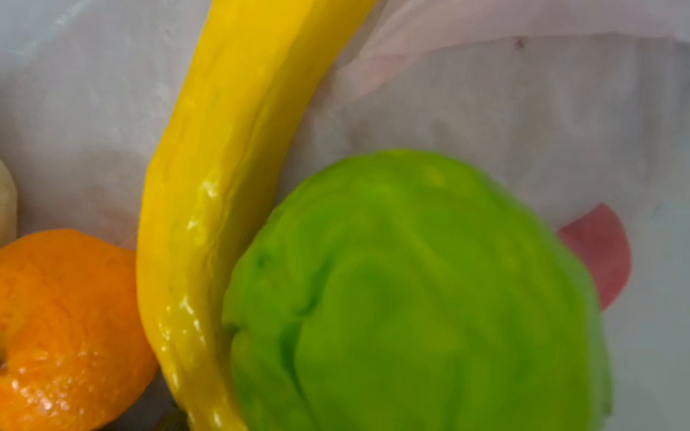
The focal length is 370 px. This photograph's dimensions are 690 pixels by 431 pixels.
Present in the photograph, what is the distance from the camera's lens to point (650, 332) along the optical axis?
0.356 ft

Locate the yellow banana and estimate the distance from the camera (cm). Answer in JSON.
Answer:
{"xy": [249, 122], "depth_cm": 7.4}

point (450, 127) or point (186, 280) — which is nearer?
point (186, 280)

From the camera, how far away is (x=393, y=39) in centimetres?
10.0

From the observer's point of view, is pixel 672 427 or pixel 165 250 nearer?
pixel 165 250

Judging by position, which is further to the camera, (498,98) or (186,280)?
(498,98)

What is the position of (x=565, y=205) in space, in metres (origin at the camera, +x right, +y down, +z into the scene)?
(0.059, -0.002, 0.104)

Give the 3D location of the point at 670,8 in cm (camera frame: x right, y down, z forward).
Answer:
(7.7, -4.6, 9.5)

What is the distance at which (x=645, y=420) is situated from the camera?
0.369 feet

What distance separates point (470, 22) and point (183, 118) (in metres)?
0.075

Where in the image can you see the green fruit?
[413, 348]

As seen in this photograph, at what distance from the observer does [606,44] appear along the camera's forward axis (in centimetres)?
9.7

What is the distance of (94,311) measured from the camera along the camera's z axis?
8.6 cm

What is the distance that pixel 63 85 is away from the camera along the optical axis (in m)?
0.107

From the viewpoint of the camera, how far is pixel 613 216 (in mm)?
104

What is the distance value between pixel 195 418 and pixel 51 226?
8.2 centimetres

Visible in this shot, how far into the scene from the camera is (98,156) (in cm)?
11.0

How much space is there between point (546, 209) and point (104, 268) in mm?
120

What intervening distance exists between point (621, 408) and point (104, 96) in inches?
6.92
